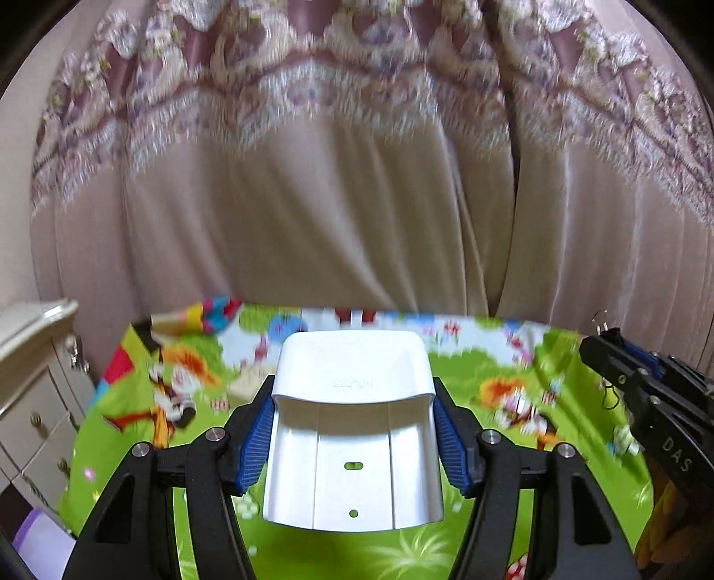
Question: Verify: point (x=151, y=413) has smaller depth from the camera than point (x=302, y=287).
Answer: yes

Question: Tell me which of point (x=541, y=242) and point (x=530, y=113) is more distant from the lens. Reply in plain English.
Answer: Given point (x=541, y=242) and point (x=530, y=113), the farther one from the lens is point (x=541, y=242).

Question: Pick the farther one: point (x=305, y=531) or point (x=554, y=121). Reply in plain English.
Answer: For point (x=305, y=531) versus point (x=554, y=121), the deeper object is point (x=554, y=121).

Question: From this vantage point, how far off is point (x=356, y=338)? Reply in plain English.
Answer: Point (x=356, y=338) is at a depth of 11.2 centimeters.

